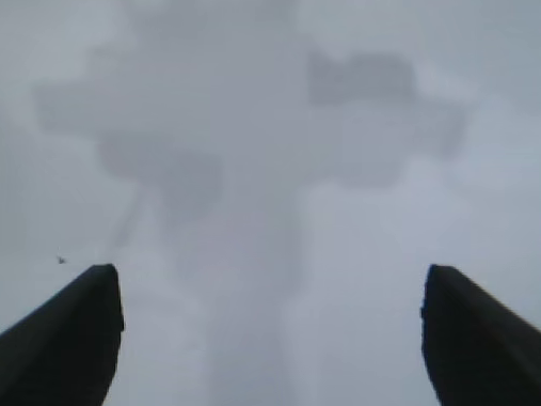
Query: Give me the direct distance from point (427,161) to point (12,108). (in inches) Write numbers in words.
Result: Seven inches.
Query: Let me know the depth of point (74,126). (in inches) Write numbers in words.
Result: Ten inches.
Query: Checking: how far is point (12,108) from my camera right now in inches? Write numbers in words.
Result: Ten inches.
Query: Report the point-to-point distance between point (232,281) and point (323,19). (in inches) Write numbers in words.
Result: Five inches.
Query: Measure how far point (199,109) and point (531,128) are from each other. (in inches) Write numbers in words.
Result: Six inches.
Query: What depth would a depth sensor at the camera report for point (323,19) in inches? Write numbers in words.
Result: Nine inches.
